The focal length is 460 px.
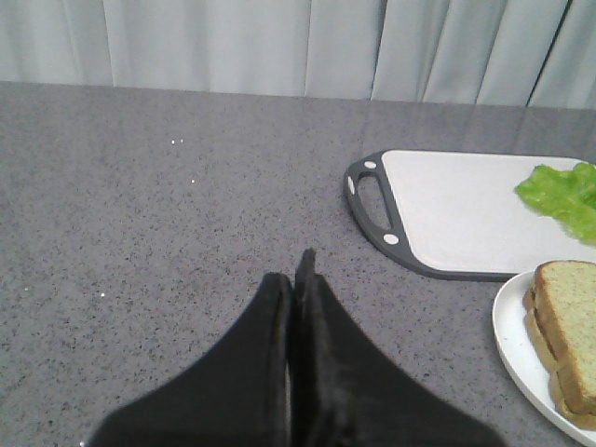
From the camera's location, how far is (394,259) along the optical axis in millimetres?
457

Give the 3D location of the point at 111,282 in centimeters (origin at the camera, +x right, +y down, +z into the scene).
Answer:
(-16.9, 7.2, 41.3)

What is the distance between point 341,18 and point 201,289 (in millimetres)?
481

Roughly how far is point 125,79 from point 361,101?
39.5cm

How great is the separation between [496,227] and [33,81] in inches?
28.76

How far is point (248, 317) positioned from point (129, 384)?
28.3 centimetres

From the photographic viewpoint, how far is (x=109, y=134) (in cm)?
63.2

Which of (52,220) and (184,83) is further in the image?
(184,83)

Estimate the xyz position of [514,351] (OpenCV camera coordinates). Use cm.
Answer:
(17.5, 12.1, 37.4)

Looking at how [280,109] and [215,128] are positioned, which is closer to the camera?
[215,128]

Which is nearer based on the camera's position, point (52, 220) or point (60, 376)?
point (60, 376)

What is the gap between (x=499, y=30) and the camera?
0.729 meters

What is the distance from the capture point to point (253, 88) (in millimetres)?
770

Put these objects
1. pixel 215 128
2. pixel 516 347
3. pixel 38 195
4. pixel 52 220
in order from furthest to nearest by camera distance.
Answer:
pixel 215 128, pixel 38 195, pixel 52 220, pixel 516 347

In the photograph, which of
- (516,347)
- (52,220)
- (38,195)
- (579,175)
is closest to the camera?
(516,347)

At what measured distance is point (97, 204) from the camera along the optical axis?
504 millimetres

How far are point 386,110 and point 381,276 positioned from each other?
1.298ft

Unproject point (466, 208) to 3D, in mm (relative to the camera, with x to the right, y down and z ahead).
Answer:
(195, 6, 534)

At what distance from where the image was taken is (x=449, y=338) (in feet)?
1.266

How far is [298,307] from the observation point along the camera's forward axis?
117 mm

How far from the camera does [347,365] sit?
0.076 m

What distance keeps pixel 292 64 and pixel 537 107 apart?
0.438 m

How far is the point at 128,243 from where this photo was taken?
0.456 meters
